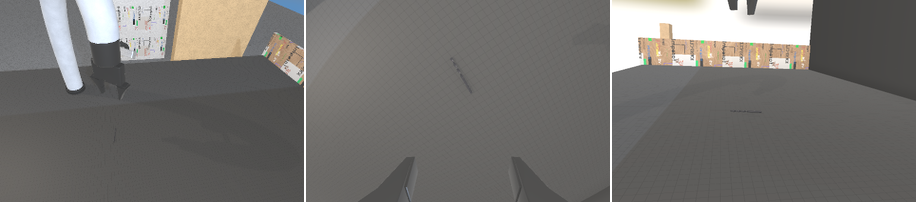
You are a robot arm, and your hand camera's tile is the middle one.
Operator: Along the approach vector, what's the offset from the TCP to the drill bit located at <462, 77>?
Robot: approx. 19.6 cm
